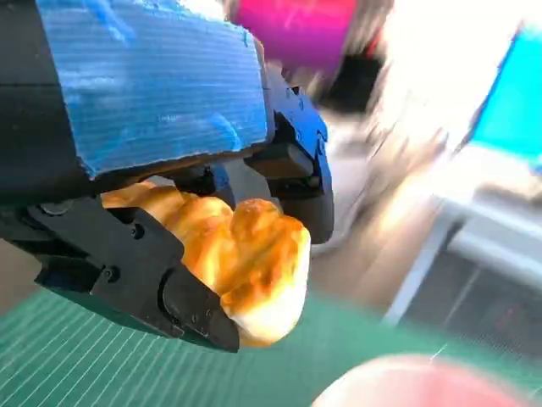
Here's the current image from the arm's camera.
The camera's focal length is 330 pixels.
Tell me how far into the scene point (102, 384) sits, measured from the camera. Give it in m.
Answer: From the viewpoint of this photo, point (102, 384) is 0.23 meters away.
Tell me how far into the scene point (433, 281) sits, measured from the camera. Give it in m.
Answer: From the viewpoint of this photo, point (433, 281) is 1.09 meters away.
Tell me how far into the scene point (377, 270) sits, measured from the camera. Give it in m.
Answer: From the viewpoint of this photo, point (377, 270) is 1.40 meters away.
Tell me how far into the scene point (299, 372) sits, measured from the camera. Give it in m.
Answer: From the viewpoint of this photo, point (299, 372) is 0.29 meters away.
Tell me how far into the scene point (366, 275) sits, measured from the camera. Give it in m.
Answer: From the viewpoint of this photo, point (366, 275) is 1.36 meters away.
Tell me how far into the scene point (345, 277) sits, measured from the camera. Give it in m.
Answer: From the viewpoint of this photo, point (345, 277) is 1.33 meters away.
depth from camera for point (386, 299)
Give it in m.
Answer: Point (386, 299) appears at a camera distance of 1.27 meters.
